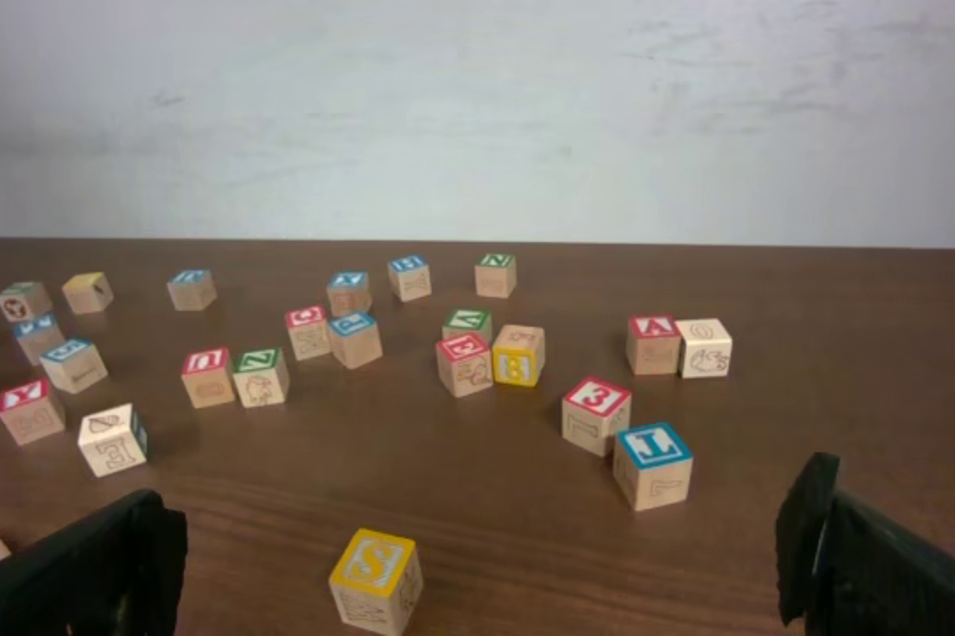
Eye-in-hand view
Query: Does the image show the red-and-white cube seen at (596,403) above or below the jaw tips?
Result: The red-and-white cube seen at (596,403) appears above the jaw tips in the image.
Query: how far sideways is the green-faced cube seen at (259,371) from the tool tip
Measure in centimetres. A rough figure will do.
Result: Close to 14 cm left.
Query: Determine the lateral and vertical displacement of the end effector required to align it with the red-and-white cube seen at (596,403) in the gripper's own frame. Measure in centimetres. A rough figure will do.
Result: It's 8 cm right and 12 cm down.
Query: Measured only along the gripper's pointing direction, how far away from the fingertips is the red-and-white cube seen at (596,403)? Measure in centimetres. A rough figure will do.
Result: Roughly 21 cm.
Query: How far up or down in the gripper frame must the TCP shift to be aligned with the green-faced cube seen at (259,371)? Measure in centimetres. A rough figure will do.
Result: It's 13 cm down in the gripper's frame.
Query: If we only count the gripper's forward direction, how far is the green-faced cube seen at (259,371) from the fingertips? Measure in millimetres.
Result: 280 mm ahead.
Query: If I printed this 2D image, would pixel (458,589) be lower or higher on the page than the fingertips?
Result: Pixel (458,589) is lower in the 2D image.
